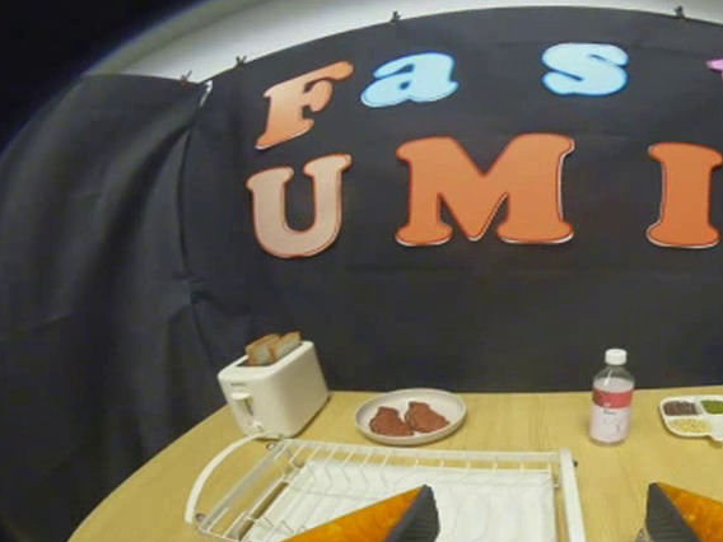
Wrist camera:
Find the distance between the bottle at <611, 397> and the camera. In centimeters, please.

Around 46.6 cm

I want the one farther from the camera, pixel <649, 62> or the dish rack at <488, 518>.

Pixel <649, 62>

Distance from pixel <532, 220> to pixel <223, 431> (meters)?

Around 0.775 m

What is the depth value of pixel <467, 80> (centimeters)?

Around 76.2 cm

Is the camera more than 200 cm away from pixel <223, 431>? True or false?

False

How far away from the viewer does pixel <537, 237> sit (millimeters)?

Around 738 mm

